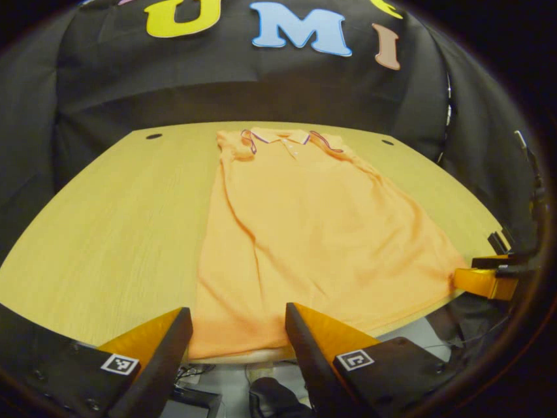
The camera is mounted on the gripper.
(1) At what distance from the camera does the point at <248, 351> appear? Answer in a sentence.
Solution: The estimated depth of the point at <248, 351> from the camera is 137 mm.
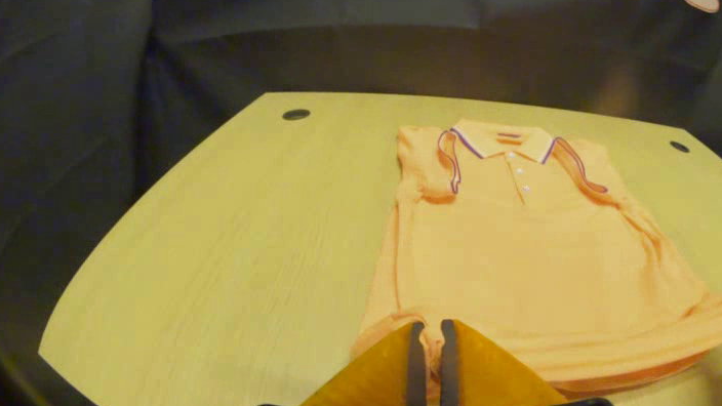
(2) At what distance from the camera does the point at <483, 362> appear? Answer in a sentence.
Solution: The estimated depth of the point at <483, 362> from the camera is 103 mm.
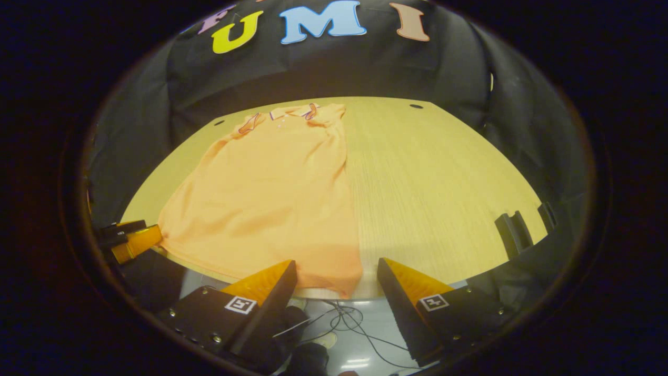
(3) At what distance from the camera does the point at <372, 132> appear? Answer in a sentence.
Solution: The estimated depth of the point at <372, 132> from the camera is 337 mm.
